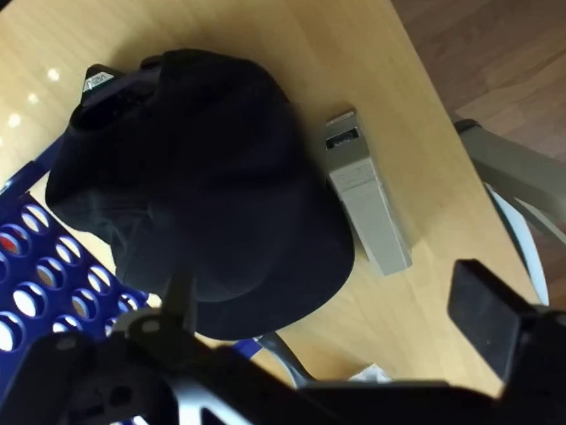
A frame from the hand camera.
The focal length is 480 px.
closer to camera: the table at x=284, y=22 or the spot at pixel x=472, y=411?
spot at pixel x=472, y=411
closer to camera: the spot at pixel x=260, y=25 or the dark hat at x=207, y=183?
dark hat at x=207, y=183
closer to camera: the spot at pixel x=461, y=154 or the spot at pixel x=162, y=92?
spot at pixel x=162, y=92
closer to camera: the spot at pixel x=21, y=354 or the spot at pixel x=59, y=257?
spot at pixel x=21, y=354
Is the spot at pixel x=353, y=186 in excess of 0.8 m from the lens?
No
